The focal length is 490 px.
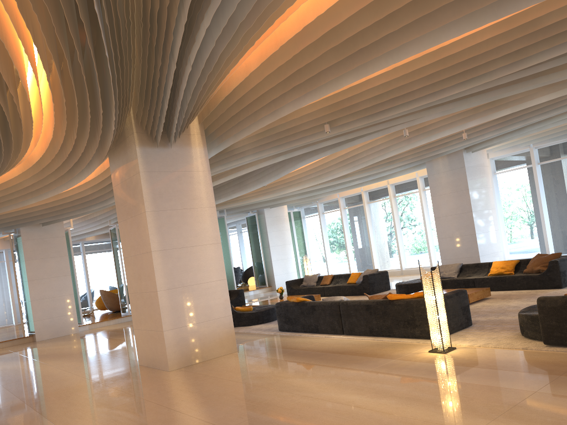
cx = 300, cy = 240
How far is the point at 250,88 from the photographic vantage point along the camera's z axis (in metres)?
6.72

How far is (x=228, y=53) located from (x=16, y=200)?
8.20m

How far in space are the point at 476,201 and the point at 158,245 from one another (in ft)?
30.7

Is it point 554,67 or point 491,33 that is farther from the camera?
point 554,67

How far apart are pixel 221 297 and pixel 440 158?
28.0 feet

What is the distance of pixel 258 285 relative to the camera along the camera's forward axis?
70.7 ft

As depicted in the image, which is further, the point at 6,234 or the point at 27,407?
the point at 6,234

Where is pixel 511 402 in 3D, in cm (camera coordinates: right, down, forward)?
(180, 137, 417)

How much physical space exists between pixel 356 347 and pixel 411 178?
11.8 metres

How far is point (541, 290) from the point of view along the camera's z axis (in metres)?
9.80

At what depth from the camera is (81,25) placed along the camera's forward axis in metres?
6.64

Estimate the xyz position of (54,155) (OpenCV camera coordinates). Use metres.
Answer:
(-4.33, -1.50, 8.63)

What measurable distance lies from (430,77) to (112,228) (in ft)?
44.8

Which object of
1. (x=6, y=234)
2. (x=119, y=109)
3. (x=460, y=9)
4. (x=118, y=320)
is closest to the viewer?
(x=460, y=9)

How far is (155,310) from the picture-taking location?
7715mm

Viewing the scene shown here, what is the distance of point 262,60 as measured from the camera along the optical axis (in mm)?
6072

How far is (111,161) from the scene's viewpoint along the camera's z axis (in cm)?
851

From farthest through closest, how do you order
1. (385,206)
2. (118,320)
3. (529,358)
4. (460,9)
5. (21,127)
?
(385,206)
(118,320)
(21,127)
(529,358)
(460,9)

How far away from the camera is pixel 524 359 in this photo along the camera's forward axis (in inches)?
211

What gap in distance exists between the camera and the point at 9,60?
19.3 ft

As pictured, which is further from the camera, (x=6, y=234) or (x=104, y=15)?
(x=6, y=234)

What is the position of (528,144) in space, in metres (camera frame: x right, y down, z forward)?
(6.70, -2.84, 14.44)

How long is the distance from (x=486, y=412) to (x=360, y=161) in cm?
970
